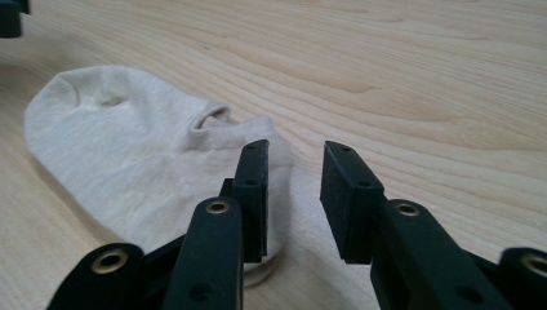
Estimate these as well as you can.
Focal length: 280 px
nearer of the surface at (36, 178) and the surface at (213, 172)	the surface at (213, 172)
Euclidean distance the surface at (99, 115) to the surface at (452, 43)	10 in
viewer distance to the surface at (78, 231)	5 in
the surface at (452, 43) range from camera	8 in
